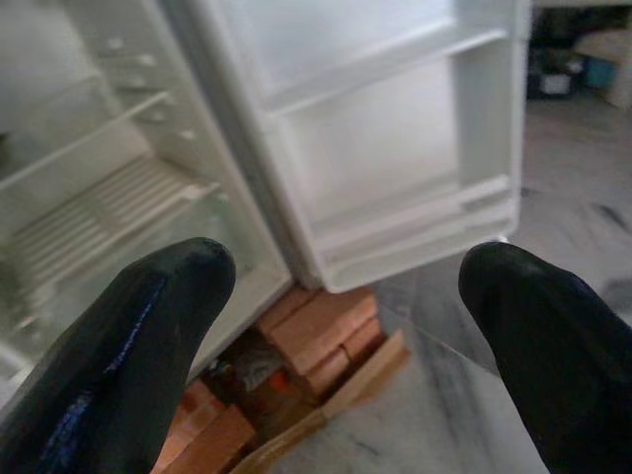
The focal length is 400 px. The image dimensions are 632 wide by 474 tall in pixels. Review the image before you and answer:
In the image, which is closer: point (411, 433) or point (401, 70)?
point (401, 70)

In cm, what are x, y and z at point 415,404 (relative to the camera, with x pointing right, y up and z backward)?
(20.3, -34.9, -82.9)

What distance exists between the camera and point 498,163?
2.027 feet

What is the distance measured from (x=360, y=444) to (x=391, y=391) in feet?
0.410

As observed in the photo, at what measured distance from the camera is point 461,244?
67.9 centimetres

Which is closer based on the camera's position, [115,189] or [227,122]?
[227,122]

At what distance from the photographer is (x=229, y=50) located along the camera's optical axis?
47.2cm

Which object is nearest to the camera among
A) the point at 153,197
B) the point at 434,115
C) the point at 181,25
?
the point at 181,25

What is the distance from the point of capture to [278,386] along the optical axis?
3.059ft

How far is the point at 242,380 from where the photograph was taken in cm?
97.4

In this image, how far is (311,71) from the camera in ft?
1.776

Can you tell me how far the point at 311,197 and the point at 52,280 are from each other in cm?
45.5

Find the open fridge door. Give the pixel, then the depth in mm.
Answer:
(394, 148), 642 mm

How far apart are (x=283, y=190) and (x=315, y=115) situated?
11.6 centimetres

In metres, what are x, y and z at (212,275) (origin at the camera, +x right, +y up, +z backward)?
(-0.024, -0.009, -0.093)

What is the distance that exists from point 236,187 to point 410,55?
0.319 meters

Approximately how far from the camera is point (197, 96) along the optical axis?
543mm

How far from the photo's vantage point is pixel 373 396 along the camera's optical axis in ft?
2.838
